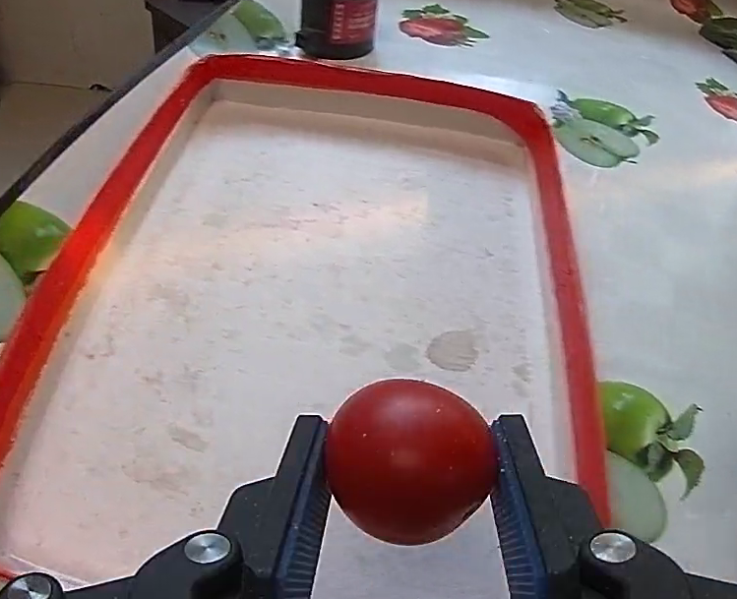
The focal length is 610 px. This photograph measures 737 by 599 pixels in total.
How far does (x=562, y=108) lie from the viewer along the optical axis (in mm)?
392

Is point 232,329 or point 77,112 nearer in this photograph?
point 232,329

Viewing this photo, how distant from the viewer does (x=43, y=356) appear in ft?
0.675

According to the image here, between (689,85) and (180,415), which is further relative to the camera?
(689,85)

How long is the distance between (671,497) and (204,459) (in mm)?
173

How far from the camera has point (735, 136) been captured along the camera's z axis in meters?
0.398

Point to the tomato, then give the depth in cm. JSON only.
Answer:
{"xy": [410, 460], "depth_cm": 10.3}

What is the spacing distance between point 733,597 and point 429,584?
0.403ft

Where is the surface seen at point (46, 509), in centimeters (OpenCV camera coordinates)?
(-11.1, 7.2, 17.8)

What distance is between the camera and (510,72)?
421 mm

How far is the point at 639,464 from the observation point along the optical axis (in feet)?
0.696

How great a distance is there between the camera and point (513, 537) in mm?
97

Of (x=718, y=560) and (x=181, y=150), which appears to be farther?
(x=181, y=150)

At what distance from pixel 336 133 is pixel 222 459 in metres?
0.204

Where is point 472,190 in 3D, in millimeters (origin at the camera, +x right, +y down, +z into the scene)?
(55, -58, 313)

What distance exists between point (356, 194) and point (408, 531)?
0.712 feet

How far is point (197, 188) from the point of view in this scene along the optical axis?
294 millimetres

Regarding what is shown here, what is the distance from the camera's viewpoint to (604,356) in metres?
0.247
